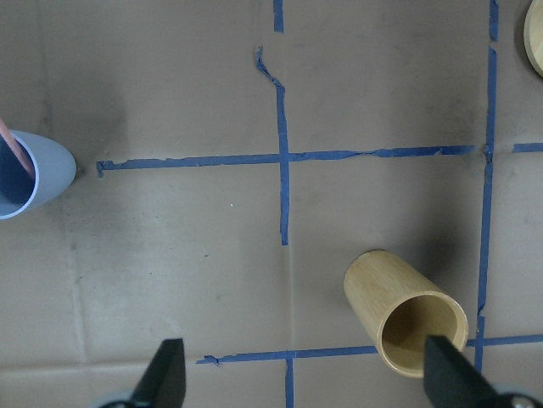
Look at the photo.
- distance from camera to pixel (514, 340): 488 mm.
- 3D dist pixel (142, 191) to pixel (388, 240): 287 mm.
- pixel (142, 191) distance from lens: 439 mm.
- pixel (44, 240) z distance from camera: 444 mm.
